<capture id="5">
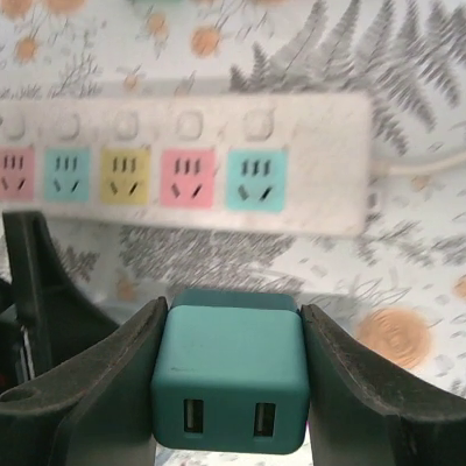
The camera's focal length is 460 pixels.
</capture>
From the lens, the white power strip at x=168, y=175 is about 10.8 inches away.
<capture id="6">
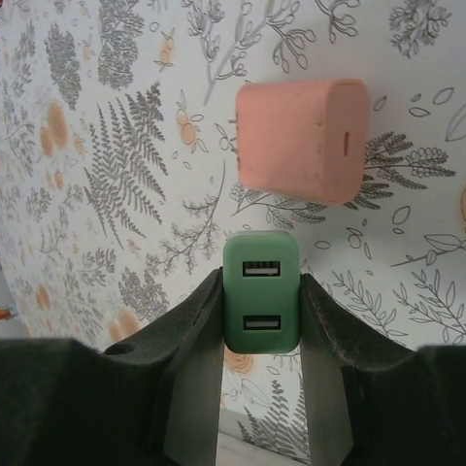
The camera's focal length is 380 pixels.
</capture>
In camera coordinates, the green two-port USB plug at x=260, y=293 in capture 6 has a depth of 5.1 inches.
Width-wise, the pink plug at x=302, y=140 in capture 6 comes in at 1.9 inches.
